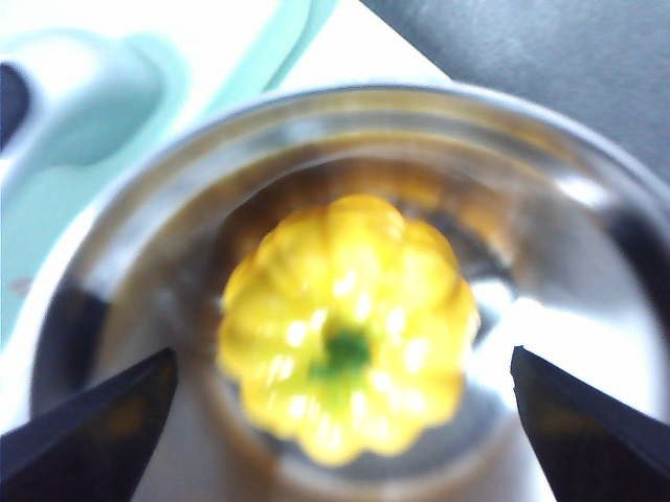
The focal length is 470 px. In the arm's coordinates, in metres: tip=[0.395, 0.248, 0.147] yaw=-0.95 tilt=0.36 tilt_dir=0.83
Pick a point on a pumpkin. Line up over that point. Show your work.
Pumpkin: pixel (351, 327)
Where the gripper would land: (348, 356)
Gap right in the image ≈ 0.001 m
Gap up in the image ≈ 0.008 m
Image right, in the arm's axes = (cos(yaw), sin(yaw)) = (cos(-0.95), sin(-0.95)) = (0.582, -0.813)
Image up, in the arm's axes = (-sin(yaw), cos(yaw)) = (0.813, 0.582)
Move = gap right * image right + gap up * image up = 0.001 * (0.582, -0.813) + 0.008 * (0.813, 0.582) = (0.007, 0.004) m
Target = tip + move = (0.395, 0.248) + (0.007, 0.004) = (0.402, 0.252) m
Distance to move = sqrt(0.007^2 + 0.004^2) = 0.008 m
Lined up to begin with (within 0.02 m)? 0.008 < 0.02, so yes
